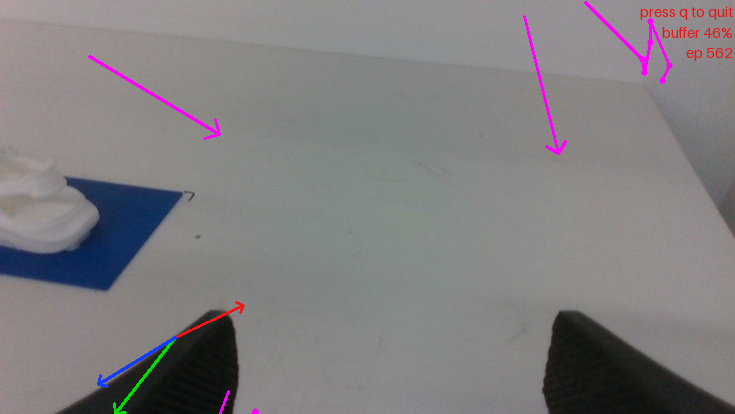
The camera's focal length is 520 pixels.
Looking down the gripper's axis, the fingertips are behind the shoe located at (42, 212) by 19.7 centimeters.
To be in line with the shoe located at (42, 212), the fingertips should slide 20.6 centimeters to the left.
